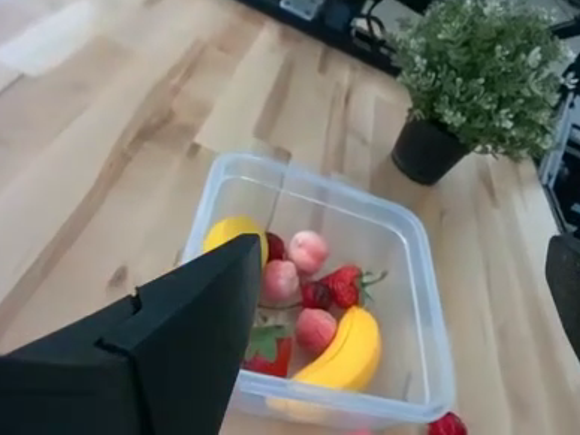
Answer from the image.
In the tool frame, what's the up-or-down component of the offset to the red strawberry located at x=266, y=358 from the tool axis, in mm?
down by 151

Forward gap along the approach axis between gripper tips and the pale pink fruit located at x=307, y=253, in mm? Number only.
228

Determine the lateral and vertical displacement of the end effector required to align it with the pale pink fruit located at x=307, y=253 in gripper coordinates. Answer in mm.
left by 53, then down by 128

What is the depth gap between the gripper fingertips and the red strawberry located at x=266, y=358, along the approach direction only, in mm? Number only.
140

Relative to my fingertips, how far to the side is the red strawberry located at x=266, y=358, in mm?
left by 69

